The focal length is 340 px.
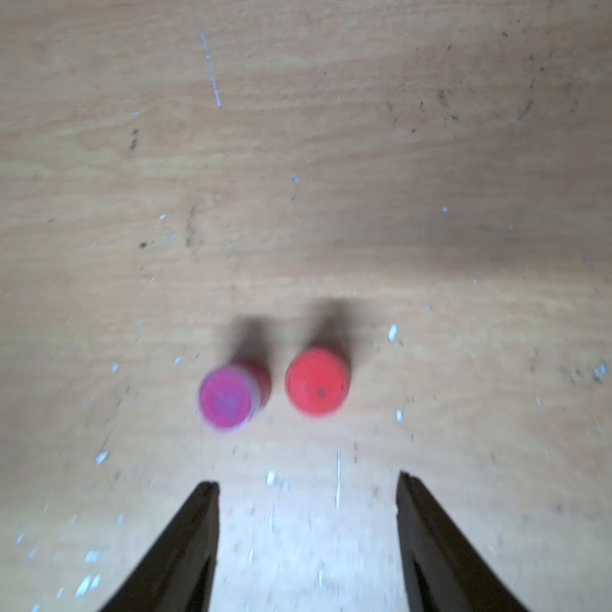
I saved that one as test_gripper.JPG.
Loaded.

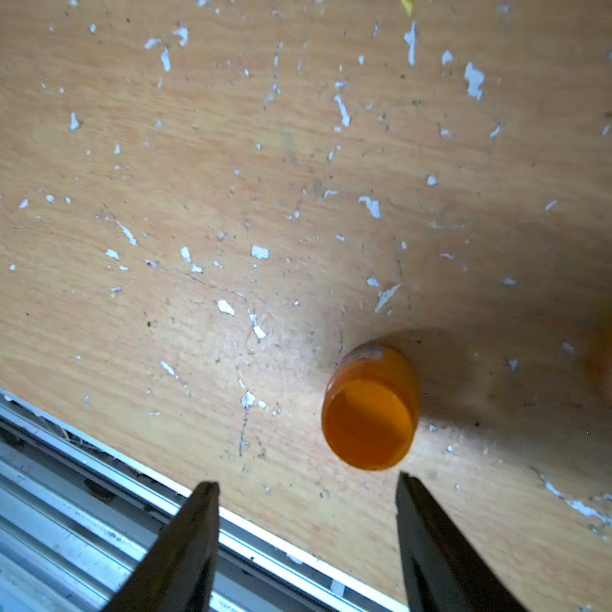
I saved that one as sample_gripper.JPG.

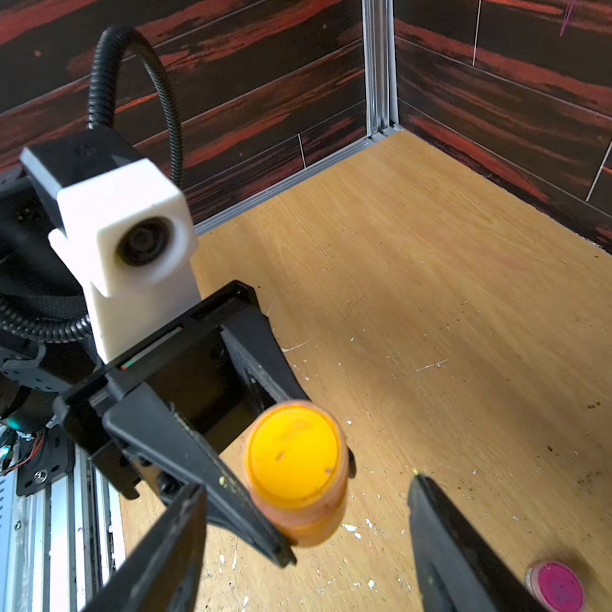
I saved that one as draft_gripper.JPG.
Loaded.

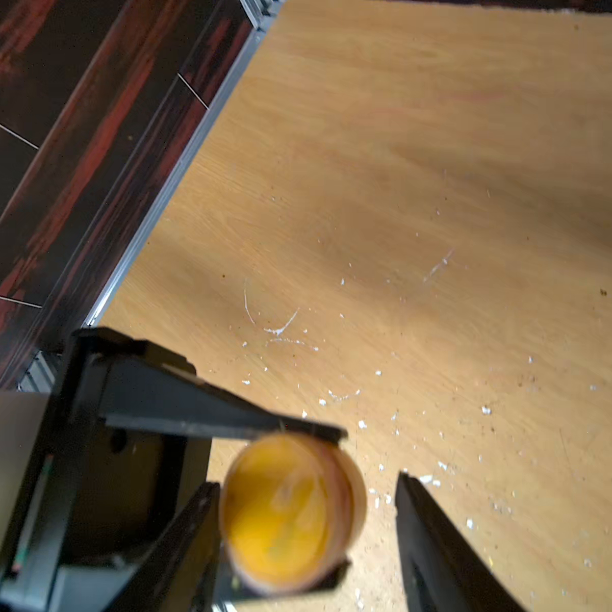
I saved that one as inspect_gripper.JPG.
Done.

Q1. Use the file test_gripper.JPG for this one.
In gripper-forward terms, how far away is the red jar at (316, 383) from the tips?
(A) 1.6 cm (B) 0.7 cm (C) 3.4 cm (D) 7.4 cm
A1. D

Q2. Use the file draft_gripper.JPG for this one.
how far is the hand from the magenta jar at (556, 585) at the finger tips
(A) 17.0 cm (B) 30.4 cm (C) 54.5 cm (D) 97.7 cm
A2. B

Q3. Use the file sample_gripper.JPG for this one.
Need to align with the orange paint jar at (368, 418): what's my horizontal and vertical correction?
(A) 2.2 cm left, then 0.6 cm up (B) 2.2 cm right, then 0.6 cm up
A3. B

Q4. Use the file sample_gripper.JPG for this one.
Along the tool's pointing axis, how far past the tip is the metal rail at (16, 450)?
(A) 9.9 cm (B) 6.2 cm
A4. A

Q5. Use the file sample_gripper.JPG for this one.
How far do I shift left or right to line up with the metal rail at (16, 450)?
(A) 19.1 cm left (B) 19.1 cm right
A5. A

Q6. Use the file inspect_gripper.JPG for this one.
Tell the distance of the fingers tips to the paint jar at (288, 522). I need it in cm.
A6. 1.6 cm.

